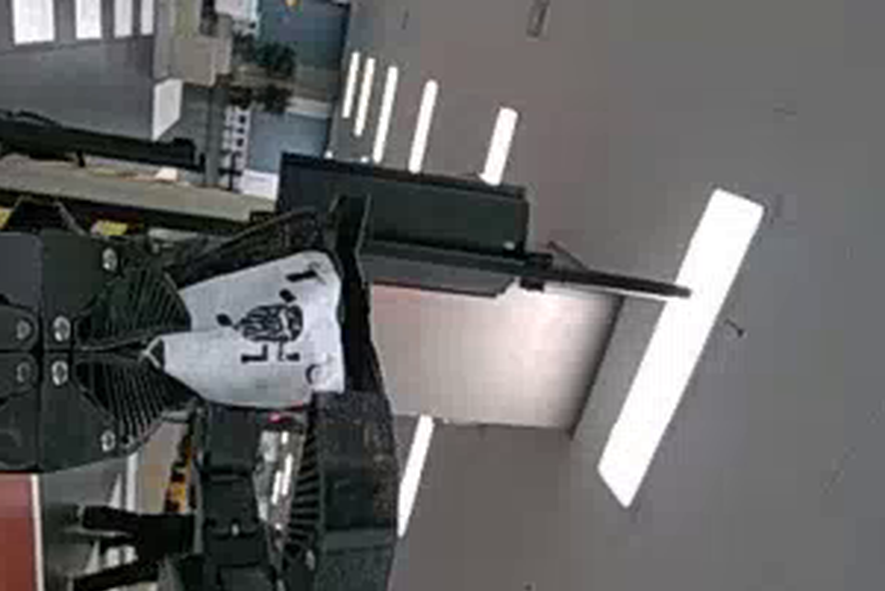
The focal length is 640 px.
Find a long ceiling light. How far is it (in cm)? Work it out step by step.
Position in the image: (680, 345)
Endpoints: (611, 491), (740, 198)
Size in pixels = √((740 - 611)² + (491 - 198)²) = 320 px
Real size ≈ 123.7 cm
Distance = focal length × real size / size in pixels = 640 × 123.7 / 320 = 247.4 cm
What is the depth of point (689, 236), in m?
2.369
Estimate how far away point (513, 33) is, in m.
4.405
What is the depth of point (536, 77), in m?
3.912
